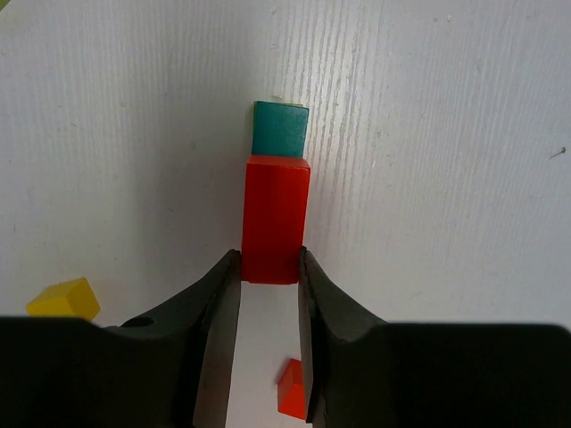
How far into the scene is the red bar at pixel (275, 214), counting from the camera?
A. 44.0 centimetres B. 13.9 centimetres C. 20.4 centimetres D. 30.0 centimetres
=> B
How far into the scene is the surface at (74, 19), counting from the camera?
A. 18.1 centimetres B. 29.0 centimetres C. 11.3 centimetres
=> A
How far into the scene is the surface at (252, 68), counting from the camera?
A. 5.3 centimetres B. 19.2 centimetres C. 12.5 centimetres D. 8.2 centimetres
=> B
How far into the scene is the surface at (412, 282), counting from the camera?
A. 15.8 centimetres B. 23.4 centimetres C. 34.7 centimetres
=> B
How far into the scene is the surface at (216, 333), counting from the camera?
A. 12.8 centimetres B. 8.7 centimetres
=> B
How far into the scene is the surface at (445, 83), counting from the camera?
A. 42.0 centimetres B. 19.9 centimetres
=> B
